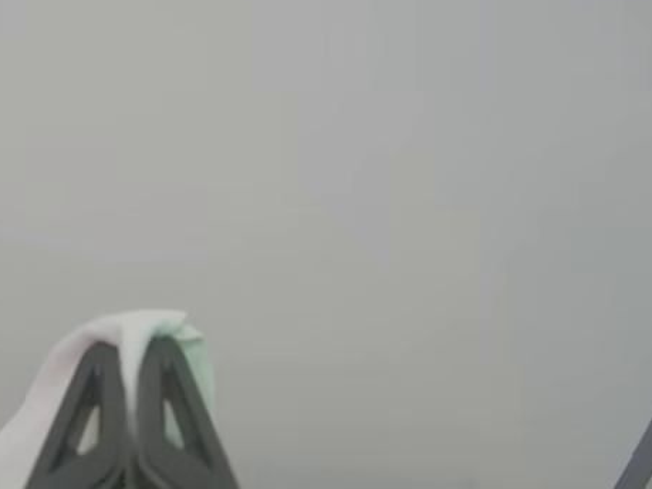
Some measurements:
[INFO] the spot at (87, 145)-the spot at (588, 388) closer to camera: The spot at (87, 145)
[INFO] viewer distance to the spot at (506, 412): 24.1 inches
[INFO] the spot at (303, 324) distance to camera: 21.8 inches
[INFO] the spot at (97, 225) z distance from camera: 19.3 inches
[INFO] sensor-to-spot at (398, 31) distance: 17.2 inches
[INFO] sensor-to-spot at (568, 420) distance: 24.3 inches
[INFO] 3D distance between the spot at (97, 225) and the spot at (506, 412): 13.7 inches
